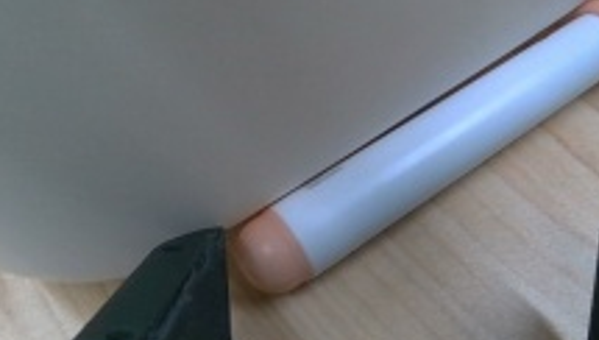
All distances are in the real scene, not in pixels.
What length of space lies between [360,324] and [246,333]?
2.1 cm

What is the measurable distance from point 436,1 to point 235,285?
0.207 feet

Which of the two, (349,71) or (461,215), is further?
(461,215)

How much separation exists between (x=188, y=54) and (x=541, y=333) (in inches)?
3.12

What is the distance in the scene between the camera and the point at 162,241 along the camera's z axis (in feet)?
0.286

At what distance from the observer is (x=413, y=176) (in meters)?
0.109

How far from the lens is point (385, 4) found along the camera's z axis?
0.284 ft

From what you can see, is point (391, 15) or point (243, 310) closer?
point (391, 15)

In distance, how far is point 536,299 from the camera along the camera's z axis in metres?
0.110

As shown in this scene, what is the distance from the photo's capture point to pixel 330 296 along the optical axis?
0.374 ft

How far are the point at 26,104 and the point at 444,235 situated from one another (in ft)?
0.259

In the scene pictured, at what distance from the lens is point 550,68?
4.65 inches

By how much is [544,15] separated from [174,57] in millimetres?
80

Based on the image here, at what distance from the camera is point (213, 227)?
100mm

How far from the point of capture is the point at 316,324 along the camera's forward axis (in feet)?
0.366

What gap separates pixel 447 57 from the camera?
0.107 metres

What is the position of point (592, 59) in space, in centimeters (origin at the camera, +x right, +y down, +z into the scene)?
(5.9, -2.2, 11.9)

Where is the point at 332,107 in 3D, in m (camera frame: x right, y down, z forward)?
(0.006, -0.010, 0.097)

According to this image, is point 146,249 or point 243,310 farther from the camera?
point 243,310

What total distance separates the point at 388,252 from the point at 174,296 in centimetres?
5.7

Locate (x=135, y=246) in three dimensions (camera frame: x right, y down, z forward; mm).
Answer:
(-23, 11, 86)
